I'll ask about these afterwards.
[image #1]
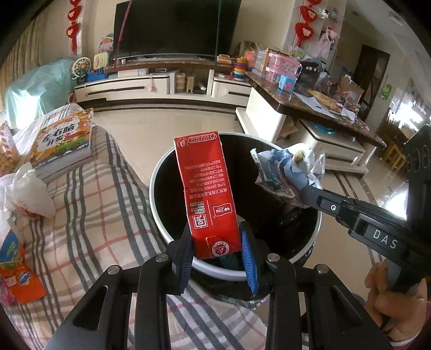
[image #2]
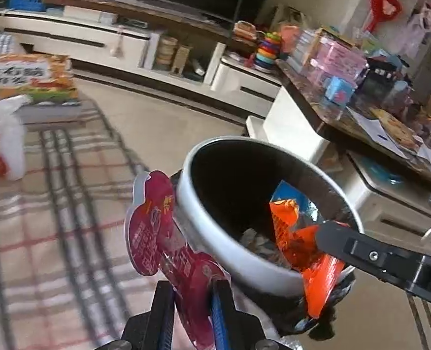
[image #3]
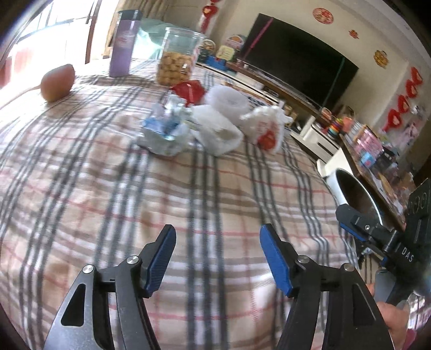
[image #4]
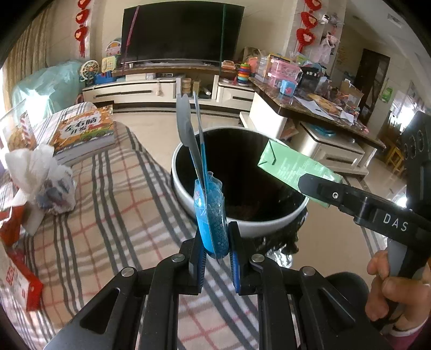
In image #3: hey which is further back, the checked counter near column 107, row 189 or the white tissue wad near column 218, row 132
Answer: the white tissue wad
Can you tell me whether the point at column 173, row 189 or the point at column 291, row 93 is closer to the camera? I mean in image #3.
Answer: the point at column 173, row 189
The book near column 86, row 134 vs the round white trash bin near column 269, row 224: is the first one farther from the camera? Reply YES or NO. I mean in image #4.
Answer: YES
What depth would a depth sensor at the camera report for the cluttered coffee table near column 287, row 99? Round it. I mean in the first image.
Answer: 69 cm
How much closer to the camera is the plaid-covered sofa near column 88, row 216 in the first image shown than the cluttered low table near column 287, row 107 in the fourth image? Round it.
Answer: 56 cm
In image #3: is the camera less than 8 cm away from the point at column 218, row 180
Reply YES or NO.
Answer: NO
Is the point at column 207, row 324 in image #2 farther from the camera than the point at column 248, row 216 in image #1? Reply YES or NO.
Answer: NO
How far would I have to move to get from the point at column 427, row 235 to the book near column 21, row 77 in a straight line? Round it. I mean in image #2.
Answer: 160 cm
